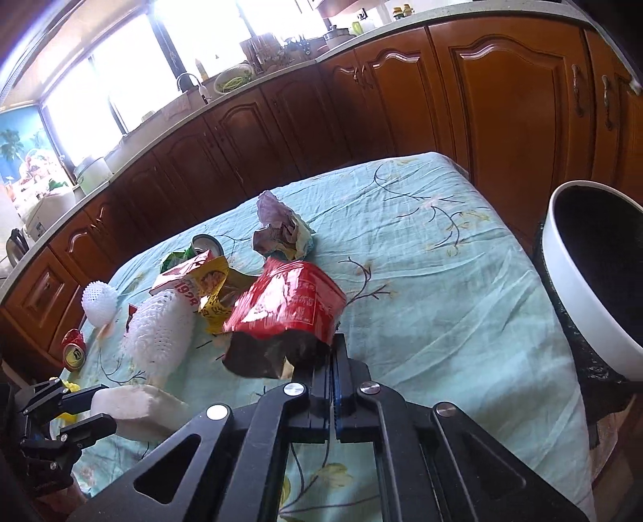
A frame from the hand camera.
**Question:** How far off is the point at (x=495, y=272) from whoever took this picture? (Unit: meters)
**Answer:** Estimated at 0.150m.

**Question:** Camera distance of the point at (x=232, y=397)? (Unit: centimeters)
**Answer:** Somewhere near 15.7cm.

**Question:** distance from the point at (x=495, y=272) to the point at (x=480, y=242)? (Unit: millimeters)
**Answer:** They're about 33mm apart.

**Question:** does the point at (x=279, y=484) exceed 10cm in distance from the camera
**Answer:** no

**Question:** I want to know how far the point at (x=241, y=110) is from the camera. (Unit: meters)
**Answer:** 1.090m, roughly.

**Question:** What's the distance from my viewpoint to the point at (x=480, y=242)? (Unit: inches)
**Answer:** The camera is 6.8in from the point at (x=480, y=242).

